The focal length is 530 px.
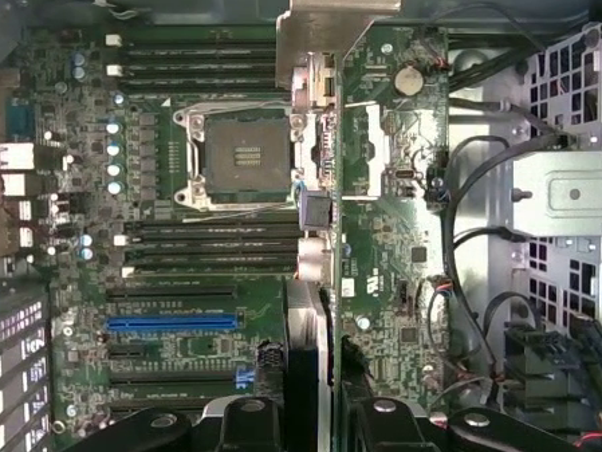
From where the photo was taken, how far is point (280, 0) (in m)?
0.317

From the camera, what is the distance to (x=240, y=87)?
0.363 metres

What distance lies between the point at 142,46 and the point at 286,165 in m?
0.128

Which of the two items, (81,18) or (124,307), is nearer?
(81,18)

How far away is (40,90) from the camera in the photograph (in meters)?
0.356

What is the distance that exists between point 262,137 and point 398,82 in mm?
102

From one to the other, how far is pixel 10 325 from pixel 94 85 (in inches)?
6.55

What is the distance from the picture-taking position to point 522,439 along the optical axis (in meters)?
0.095

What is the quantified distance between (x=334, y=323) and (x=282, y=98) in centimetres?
25.2

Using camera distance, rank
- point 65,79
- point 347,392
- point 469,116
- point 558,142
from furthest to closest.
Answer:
1. point 469,116
2. point 65,79
3. point 558,142
4. point 347,392

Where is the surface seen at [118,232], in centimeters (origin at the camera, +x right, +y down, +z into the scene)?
(-12.5, 0.4, 35.9)

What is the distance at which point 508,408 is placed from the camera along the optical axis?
344mm

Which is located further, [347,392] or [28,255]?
[28,255]

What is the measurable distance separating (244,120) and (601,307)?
0.251 meters

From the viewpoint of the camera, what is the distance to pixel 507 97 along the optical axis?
1.294ft

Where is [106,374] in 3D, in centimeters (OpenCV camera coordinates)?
(-13.9, 10.6, 37.5)

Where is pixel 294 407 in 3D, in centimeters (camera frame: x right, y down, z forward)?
(-0.2, 4.5, 13.2)

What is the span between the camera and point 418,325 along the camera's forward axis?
38.5 centimetres

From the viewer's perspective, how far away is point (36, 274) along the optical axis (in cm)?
36.5

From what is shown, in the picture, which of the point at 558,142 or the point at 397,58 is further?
the point at 397,58

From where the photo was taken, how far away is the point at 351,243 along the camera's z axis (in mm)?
377

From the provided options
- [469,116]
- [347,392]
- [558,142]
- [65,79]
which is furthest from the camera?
[469,116]

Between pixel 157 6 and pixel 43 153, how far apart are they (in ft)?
0.408
